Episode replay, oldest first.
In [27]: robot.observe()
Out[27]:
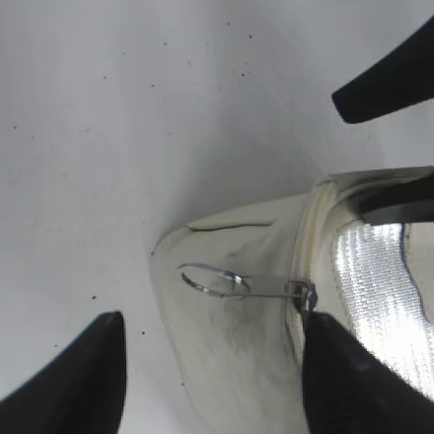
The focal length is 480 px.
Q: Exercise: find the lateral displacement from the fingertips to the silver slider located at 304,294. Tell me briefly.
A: Something like 0.032 m right.
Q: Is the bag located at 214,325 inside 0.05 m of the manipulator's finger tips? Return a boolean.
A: False
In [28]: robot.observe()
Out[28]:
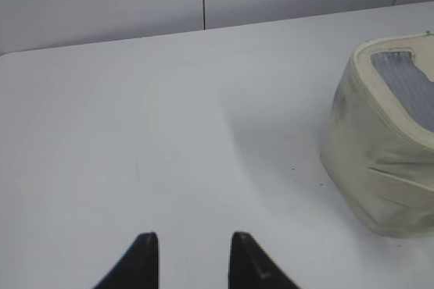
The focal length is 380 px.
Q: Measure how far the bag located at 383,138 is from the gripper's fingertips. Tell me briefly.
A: Close to 0.270 m.
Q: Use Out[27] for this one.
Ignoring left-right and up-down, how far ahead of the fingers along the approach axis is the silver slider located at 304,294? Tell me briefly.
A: Roughly 0.052 m ahead of the tips.
